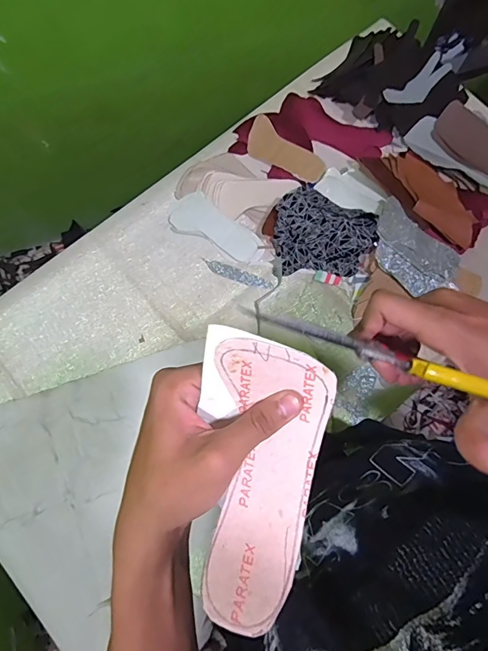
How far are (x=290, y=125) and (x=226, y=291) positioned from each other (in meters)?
0.37

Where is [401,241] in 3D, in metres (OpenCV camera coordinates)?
(0.273, -0.144, 0.705)

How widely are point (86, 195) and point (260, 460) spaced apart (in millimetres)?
1390

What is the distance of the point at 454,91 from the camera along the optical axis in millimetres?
797

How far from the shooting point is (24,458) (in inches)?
26.00

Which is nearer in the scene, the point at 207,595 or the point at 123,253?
the point at 207,595

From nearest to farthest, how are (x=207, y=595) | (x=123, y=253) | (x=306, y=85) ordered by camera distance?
(x=207, y=595), (x=123, y=253), (x=306, y=85)

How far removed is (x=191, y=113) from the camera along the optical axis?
1.23 metres

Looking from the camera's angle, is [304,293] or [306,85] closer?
[304,293]

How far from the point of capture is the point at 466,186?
0.78 meters

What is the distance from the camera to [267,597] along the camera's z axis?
0.22 metres

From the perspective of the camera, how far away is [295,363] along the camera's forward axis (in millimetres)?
241

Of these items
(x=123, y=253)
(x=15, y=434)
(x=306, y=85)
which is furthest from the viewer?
(x=306, y=85)

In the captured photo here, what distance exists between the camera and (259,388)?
0.25 m

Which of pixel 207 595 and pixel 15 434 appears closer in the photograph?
pixel 207 595

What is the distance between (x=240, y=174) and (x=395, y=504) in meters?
0.67

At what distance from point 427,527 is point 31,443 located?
616 mm

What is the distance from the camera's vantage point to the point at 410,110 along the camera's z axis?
769 millimetres

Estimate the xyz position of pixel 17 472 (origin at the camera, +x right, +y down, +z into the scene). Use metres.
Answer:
(-0.362, 0.236, 0.654)

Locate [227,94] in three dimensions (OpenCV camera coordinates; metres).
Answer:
(-0.049, -0.674, 1.189)

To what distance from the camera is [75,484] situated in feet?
2.17

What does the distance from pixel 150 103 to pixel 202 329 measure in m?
0.80

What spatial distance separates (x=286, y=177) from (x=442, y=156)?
300 mm
